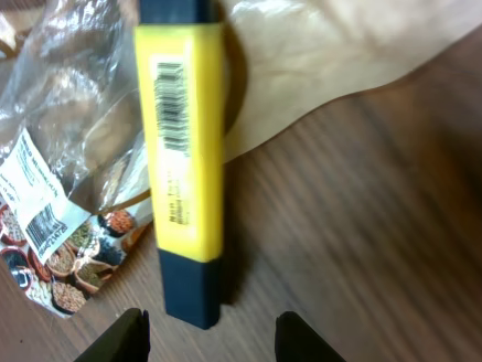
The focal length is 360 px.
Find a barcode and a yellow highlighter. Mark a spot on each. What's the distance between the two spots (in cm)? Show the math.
Barcode: at (170, 89), depth ≈ 10.8 cm
Yellow highlighter: at (178, 32), depth ≈ 10.0 cm
Gap across the image ≈ 1.4 cm
Depth gap = 10.8 − 10.0 = 0.8 cm
Distance = √(gap across the image² + depth gap²) = √(1.4² + 0.8²) = 1.6 cm
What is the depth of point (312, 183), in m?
0.13
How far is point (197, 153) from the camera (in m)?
0.11
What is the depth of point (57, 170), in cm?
14.8
